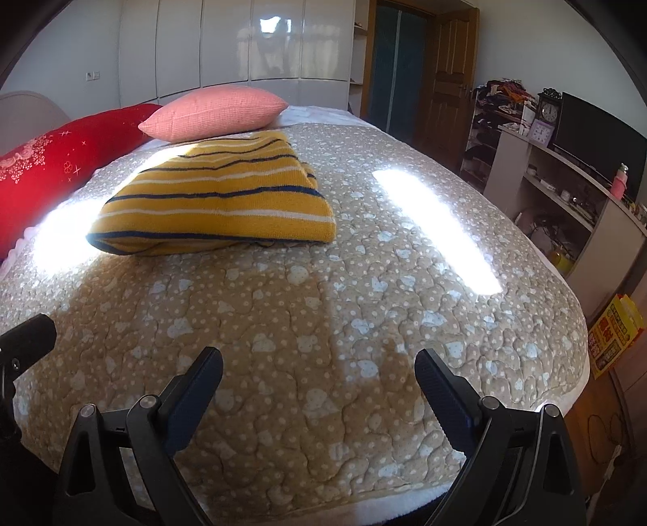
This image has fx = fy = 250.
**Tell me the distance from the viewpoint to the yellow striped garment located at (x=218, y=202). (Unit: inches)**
6.8

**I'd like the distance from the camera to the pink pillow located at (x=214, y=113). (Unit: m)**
0.499

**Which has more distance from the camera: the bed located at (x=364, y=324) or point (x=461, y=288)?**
point (x=461, y=288)

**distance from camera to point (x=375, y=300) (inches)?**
6.7

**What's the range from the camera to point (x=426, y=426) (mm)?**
108

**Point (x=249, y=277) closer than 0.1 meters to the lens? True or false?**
false

